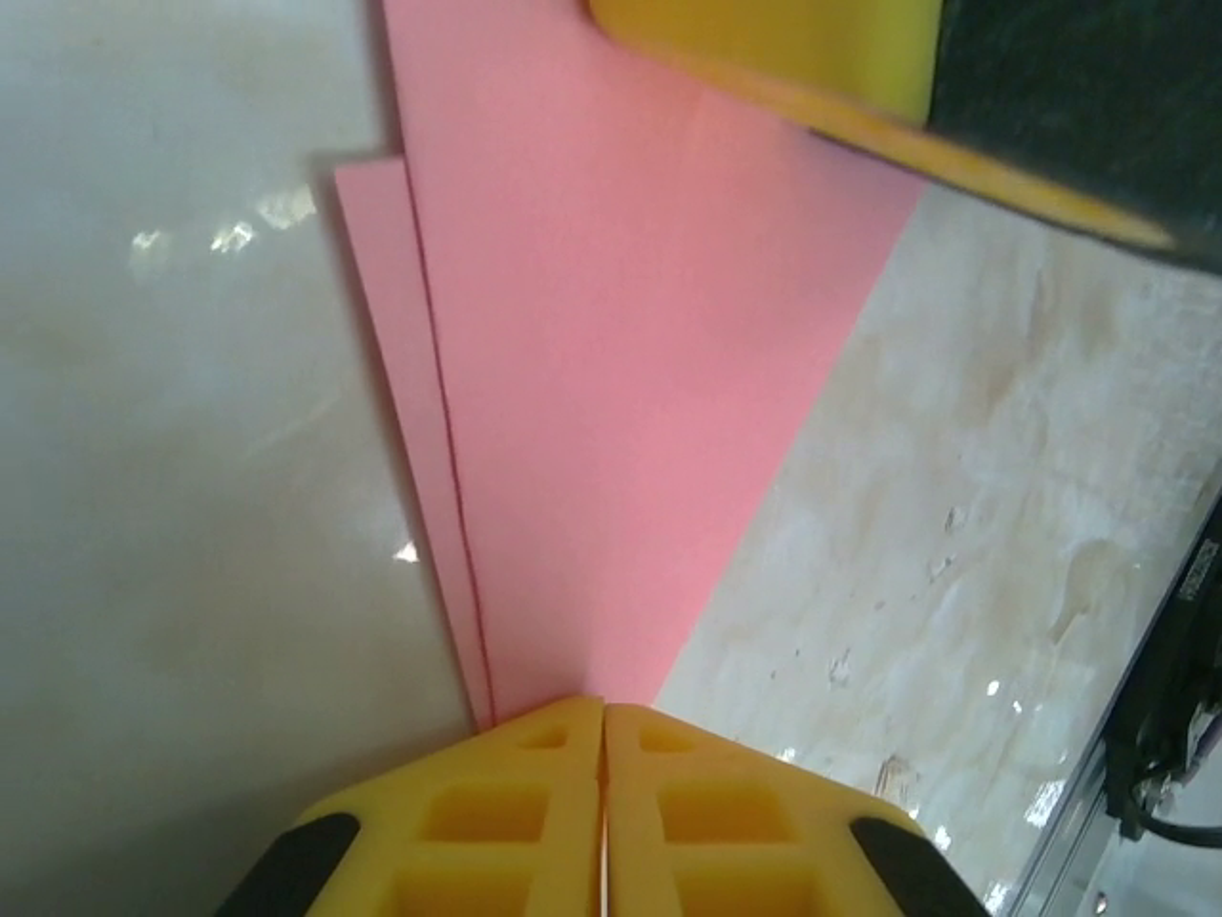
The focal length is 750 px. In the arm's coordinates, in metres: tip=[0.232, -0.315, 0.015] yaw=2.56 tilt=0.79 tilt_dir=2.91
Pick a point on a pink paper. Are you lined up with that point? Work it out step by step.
Pink paper: at (655, 258)
Where the gripper would land if it went straight down: (590, 730)
Gap right in the picture ≈ 0.011 m
Gap up in the picture ≈ 0.058 m
Picture right, in the arm's axes = (cos(yaw), sin(yaw)) = (cos(2.56), sin(2.56)) = (-0.836, 0.549)
Picture up, in the arm's axes = (-sin(yaw), cos(yaw)) = (-0.549, -0.836)
Move = gap right × picture right + gap up × picture up = 0.011 × (-0.836, 0.549) + 0.058 × (-0.549, -0.836) = (-0.041, -0.042) m
New position = tip + move = (0.232, -0.315) + (-0.041, -0.042) = (0.191, -0.357) m
Length of the move = √((-0.041)² + (-0.042)²) = 0.059 m
Lined up (within 0.02 m)? 0.059 ≥ 0.02, so no
